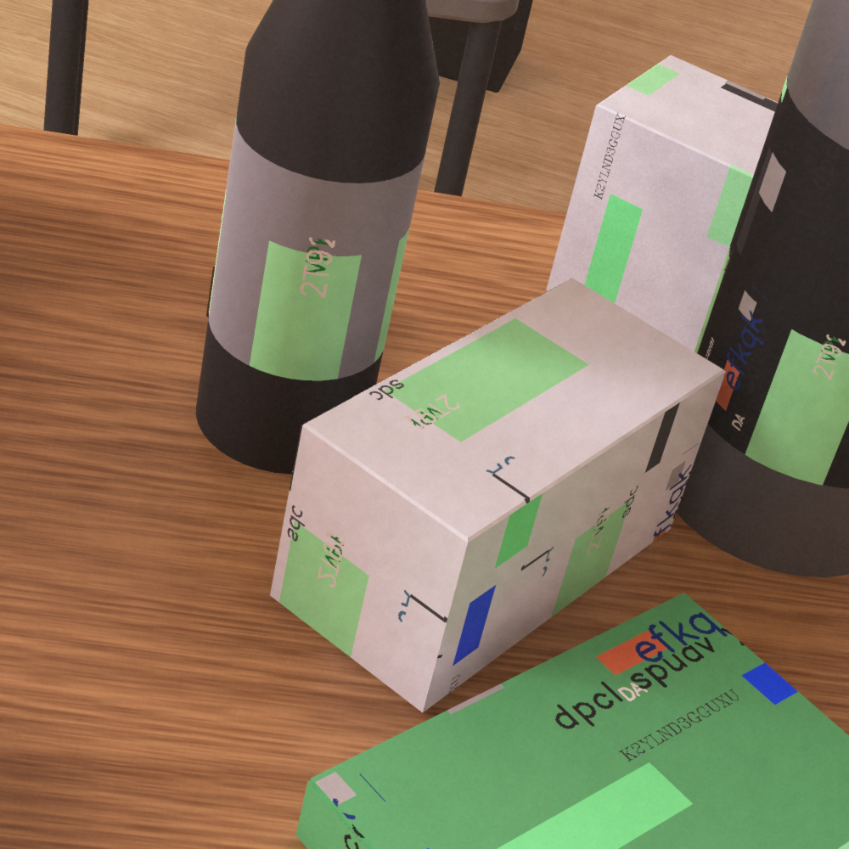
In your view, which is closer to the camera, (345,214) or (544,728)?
(544,728)

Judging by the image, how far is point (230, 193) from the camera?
0.587 metres

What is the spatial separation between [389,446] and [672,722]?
0.375 ft

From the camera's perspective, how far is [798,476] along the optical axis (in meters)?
0.614

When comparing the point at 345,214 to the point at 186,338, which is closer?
the point at 345,214

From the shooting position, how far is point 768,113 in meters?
0.719

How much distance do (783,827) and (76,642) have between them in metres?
0.210

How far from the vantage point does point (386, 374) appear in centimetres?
68.6

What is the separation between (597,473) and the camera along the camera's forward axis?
0.562 metres

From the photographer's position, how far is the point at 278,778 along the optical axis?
52.6 centimetres

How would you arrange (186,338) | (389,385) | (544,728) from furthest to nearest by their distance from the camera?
1. (186,338)
2. (389,385)
3. (544,728)

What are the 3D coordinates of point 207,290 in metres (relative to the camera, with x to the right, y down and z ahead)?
(-0.082, -0.051, 0.707)

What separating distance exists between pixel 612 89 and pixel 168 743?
2.201 meters

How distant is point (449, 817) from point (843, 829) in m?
0.112

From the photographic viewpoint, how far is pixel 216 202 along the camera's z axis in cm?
75.7

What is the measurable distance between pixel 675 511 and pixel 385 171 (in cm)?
16.2

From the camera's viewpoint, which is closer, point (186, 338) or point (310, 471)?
point (310, 471)

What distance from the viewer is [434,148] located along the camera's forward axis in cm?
240.5

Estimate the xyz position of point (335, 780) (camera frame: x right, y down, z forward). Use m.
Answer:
(-0.024, 0.095, 0.499)

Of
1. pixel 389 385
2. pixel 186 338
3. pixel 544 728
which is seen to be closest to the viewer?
pixel 544 728

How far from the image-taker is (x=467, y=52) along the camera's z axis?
5.729ft

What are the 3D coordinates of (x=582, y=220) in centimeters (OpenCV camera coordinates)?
(6.1, -7.9, 72.5)

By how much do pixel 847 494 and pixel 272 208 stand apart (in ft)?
0.693
